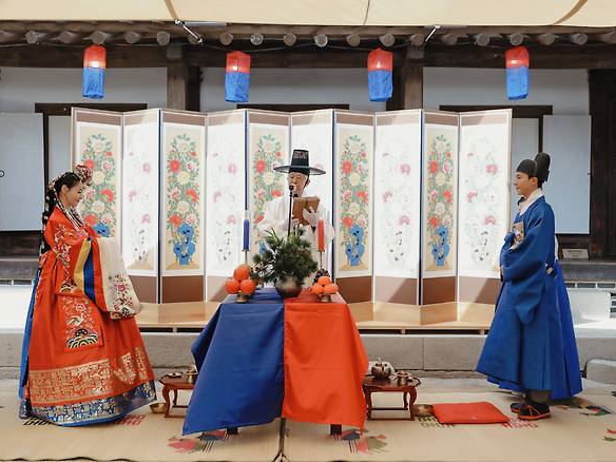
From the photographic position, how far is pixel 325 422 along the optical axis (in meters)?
3.50

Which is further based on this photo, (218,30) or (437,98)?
(437,98)

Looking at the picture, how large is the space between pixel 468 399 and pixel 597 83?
5.49 metres

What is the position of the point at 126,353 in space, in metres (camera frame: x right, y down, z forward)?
(-1.35, 0.91, 4.15)

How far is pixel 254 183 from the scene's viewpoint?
6.01 metres

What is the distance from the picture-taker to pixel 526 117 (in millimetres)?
8010

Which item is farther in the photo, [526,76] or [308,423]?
[526,76]

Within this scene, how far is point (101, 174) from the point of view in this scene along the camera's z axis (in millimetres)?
5902

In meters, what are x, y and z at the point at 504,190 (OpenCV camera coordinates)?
(2.04, -0.42, 5.90)

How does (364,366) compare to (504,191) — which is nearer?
(364,366)

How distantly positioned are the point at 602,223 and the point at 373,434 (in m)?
5.72

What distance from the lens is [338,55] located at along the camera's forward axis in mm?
7075

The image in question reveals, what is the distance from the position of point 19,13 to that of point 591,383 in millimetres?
5409

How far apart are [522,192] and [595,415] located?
1749 mm

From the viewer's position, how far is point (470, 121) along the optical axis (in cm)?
604

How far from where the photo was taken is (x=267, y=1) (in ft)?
8.34

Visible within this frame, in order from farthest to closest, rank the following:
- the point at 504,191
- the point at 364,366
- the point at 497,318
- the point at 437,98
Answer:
the point at 437,98
the point at 504,191
the point at 497,318
the point at 364,366

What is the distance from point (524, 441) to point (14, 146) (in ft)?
24.6

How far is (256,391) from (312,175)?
2.96m

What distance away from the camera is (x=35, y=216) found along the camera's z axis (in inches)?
316

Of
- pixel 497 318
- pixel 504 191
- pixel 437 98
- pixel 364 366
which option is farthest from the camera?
pixel 437 98

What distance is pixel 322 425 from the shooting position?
3.95 meters

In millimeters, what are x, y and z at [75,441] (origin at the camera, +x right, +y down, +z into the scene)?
(-1495, 1353, 3581)
